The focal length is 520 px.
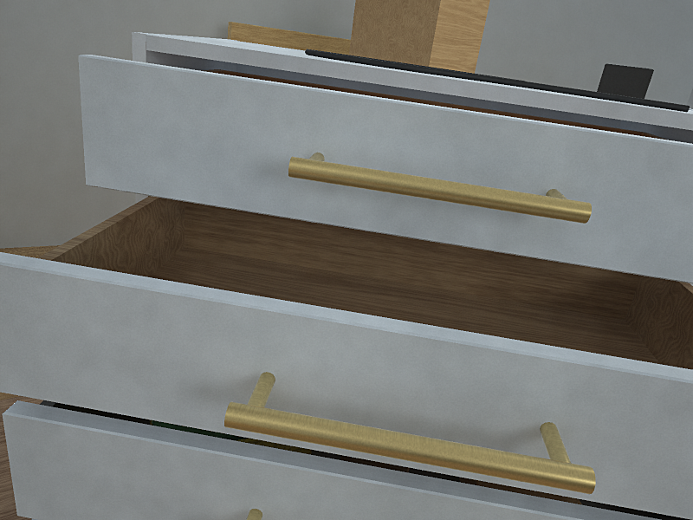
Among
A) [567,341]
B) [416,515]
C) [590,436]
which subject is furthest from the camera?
[567,341]

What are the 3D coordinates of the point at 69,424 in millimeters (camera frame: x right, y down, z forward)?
(-150, 89, 283)

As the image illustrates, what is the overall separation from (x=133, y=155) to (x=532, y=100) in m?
0.27

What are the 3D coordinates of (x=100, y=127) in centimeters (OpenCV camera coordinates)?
(-14.8, -7.9, 31.3)

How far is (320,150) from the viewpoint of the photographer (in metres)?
0.30

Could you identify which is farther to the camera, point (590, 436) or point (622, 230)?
point (622, 230)

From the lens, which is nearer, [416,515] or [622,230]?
[416,515]

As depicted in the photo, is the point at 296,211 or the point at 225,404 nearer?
the point at 225,404

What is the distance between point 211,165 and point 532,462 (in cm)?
23.4

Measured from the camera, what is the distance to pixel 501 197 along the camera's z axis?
267 millimetres

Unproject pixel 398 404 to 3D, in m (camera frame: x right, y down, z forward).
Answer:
(0.025, 0.070, 0.253)

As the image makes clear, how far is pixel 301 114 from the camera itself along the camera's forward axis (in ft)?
0.98

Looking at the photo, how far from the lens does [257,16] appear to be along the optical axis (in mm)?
2657

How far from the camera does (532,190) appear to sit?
0.980 feet

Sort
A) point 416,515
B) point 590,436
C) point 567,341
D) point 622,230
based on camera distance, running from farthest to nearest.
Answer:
point 567,341
point 622,230
point 416,515
point 590,436

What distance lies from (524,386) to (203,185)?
8.45 inches

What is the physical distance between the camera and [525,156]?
11.51 inches

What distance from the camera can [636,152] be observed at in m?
0.28

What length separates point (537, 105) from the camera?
1.216 ft

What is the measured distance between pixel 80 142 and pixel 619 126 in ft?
8.32

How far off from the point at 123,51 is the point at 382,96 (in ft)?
7.77

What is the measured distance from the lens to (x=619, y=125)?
577 millimetres

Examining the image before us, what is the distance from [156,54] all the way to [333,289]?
23.3 cm
